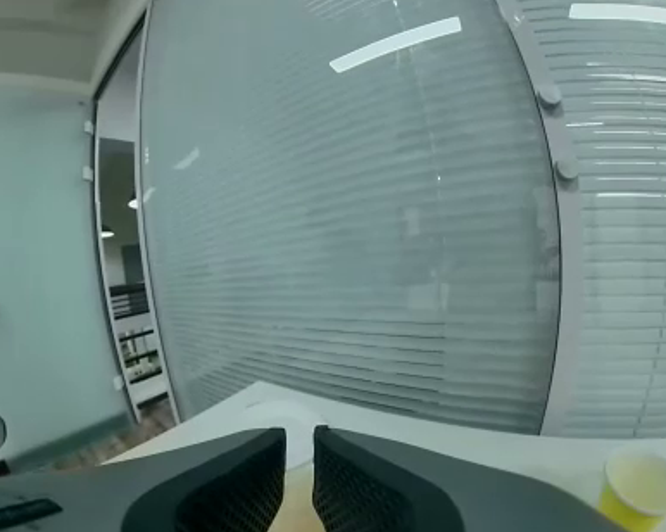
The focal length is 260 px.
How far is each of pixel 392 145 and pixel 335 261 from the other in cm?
21.3

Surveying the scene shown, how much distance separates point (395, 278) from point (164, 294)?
0.763 meters

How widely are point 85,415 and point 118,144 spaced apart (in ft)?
6.844

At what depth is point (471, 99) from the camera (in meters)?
0.336

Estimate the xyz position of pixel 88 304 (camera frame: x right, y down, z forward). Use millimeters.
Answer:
(-1561, 212, 1236)

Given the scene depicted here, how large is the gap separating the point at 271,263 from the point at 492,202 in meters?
0.407

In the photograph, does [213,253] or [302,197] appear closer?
[302,197]

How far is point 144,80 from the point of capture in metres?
0.784

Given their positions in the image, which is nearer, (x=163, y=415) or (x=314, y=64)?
(x=314, y=64)

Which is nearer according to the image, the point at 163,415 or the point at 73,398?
the point at 73,398

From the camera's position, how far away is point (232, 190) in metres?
0.570

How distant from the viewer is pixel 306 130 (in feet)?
1.530

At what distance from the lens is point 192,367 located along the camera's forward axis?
729mm

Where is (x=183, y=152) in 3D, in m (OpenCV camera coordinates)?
(-0.421, -0.338, 0.657)

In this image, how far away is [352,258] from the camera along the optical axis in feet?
1.461

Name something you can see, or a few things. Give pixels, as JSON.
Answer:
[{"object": "yellow cup", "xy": [640, 491]}]

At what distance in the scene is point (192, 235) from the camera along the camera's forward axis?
66.0 cm

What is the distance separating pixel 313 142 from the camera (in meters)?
0.462
